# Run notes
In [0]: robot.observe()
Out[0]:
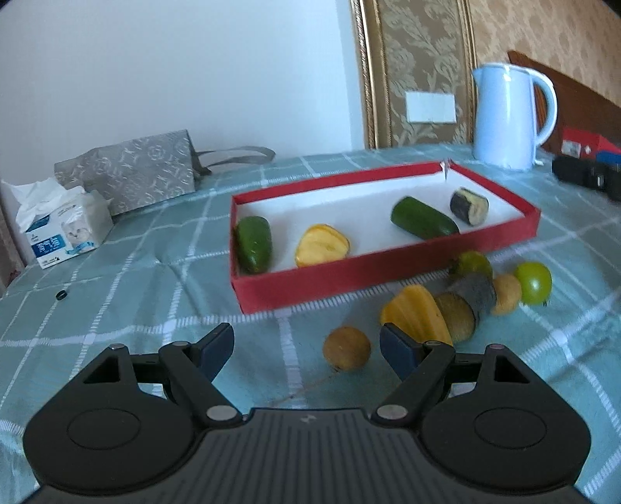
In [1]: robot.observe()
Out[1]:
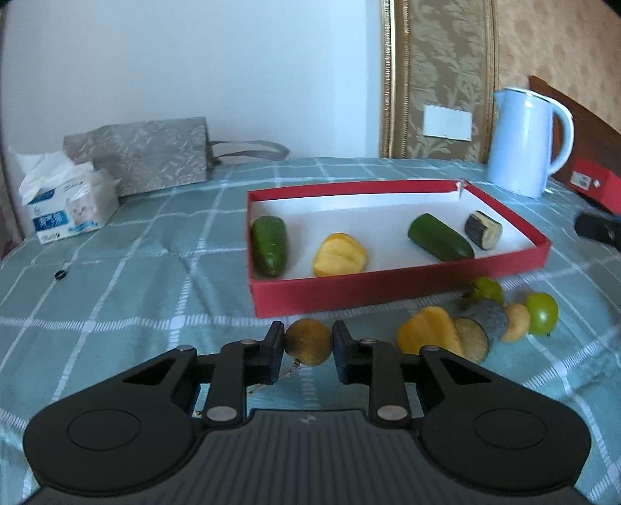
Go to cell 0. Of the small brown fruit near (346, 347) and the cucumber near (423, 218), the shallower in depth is the small brown fruit.
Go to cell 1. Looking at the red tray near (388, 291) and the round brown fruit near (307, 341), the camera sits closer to the round brown fruit.
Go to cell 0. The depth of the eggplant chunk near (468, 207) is 27.5 centimeters.
